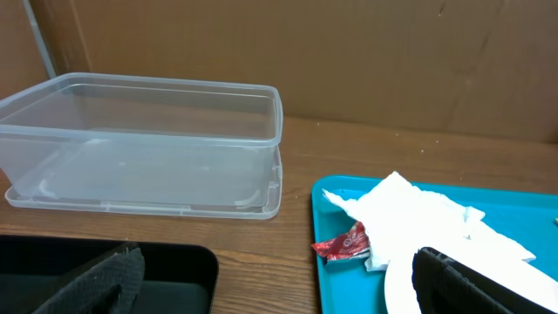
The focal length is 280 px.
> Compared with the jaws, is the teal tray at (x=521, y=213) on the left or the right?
Right
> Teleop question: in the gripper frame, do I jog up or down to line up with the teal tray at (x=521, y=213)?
Down
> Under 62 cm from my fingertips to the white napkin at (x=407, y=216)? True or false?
True
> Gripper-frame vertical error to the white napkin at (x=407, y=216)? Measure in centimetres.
Down: 13.7 cm
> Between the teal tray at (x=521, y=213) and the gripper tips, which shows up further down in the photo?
The gripper tips
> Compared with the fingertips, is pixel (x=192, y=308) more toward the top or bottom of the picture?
Bottom
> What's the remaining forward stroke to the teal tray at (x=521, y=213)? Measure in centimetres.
24.4 cm
